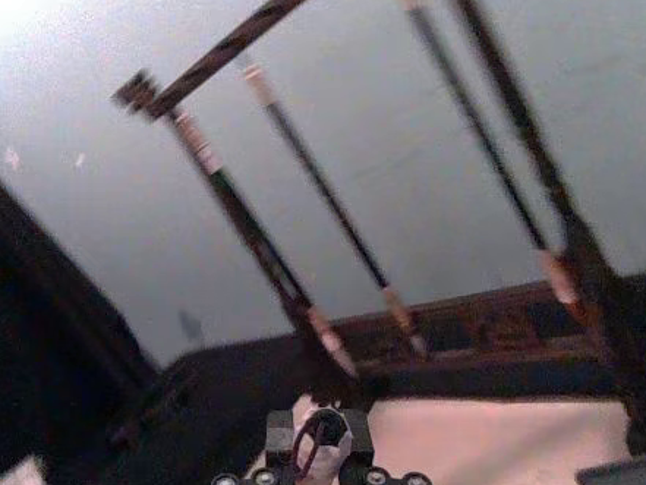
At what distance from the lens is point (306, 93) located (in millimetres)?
578

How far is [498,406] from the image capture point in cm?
45.6

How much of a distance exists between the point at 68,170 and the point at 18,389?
41.0 cm

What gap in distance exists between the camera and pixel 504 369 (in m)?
0.49

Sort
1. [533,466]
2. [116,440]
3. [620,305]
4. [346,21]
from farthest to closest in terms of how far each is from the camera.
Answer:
[346,21]
[116,440]
[533,466]
[620,305]

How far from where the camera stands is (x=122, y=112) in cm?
74.4

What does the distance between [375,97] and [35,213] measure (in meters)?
0.76

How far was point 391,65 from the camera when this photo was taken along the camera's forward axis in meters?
0.52

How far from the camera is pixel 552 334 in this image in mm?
407

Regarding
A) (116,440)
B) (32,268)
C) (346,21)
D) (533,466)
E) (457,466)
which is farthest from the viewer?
(32,268)

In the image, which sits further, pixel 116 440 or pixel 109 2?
pixel 109 2

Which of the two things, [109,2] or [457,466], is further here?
[109,2]

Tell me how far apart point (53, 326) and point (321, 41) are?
791mm

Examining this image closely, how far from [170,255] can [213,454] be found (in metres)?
0.34

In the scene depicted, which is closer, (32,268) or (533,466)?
(533,466)

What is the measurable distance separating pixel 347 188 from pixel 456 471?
0.31m

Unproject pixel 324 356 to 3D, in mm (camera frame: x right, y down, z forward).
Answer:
(1, 101, 509)

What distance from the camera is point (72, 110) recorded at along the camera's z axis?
0.80 meters

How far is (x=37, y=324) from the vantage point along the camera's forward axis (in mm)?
1027

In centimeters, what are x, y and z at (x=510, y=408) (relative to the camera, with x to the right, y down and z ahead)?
(14.3, 12.7, 44.7)

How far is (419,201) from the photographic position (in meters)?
0.58

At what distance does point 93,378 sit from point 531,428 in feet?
2.92

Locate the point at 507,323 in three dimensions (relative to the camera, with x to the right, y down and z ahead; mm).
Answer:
(125, 55, 399)
